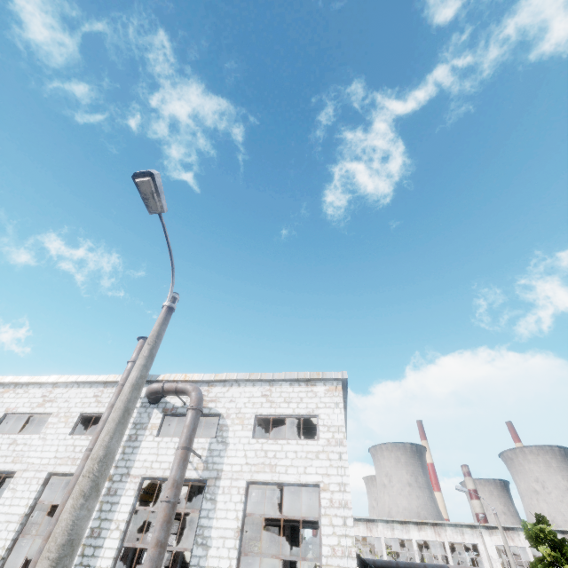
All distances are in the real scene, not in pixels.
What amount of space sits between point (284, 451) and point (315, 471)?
4.70 ft

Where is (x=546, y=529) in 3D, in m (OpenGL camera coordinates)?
(23.40, -21.90, -25.34)

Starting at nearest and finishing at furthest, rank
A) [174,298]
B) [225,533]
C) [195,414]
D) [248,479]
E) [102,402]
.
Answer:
[174,298]
[225,533]
[248,479]
[195,414]
[102,402]

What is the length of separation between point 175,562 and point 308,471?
851 inches

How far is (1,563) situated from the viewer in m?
10.6

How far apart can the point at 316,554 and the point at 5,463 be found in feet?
241

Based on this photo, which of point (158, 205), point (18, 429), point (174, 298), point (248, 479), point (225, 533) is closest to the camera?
point (158, 205)

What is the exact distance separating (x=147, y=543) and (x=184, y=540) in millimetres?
11218

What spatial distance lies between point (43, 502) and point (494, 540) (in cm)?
5195

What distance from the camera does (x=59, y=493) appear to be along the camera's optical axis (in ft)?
93.5

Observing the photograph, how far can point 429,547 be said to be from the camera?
167 feet

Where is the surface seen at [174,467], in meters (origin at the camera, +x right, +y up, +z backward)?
(-4.15, -6.93, -10.74)

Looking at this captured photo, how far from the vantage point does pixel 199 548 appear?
995cm

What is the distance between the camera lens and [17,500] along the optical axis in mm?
11906

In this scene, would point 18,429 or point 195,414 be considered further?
point 18,429

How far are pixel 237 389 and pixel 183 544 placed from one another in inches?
804

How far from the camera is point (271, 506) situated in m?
25.2

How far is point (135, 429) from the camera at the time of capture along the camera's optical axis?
13.3m

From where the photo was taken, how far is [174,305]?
20.6ft

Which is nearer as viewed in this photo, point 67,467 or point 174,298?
point 174,298

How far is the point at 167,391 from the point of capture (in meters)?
13.1

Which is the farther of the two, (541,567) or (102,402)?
(541,567)

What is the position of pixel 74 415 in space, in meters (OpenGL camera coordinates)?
(-10.45, -6.59, -14.20)
